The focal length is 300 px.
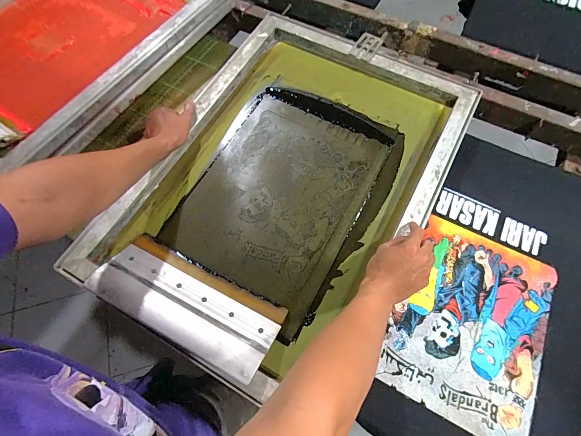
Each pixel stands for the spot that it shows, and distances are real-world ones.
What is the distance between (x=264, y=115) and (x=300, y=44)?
21.5cm

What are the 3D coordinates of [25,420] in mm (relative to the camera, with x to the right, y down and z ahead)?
(-172, 132, 198)

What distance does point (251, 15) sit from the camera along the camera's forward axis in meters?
0.805

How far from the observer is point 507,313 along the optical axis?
51.7 cm

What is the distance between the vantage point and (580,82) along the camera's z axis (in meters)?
0.689

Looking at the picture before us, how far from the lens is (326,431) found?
9.01 inches

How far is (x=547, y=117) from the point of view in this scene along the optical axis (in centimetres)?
65.2

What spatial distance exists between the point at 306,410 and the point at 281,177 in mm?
435

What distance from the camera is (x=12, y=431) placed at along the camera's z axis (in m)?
0.188

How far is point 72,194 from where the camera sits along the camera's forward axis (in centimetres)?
35.9

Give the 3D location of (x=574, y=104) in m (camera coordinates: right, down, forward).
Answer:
(0.658, -0.264, 0.707)

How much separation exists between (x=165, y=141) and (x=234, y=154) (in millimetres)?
134

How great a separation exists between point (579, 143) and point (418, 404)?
0.638 metres

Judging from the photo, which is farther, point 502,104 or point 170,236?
point 502,104

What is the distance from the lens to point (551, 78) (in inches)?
27.68

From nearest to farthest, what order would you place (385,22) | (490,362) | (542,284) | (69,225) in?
(69,225)
(490,362)
(542,284)
(385,22)

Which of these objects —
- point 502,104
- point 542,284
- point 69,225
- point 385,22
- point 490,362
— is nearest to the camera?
point 69,225

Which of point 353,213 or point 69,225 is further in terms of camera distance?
point 353,213

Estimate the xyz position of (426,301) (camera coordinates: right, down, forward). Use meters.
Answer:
(0.234, 0.143, 0.523)

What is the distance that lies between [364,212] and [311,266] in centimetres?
14.5

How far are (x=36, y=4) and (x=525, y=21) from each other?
127.7 cm

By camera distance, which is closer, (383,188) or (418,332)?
(418,332)

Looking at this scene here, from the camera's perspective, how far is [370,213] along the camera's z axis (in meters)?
0.574
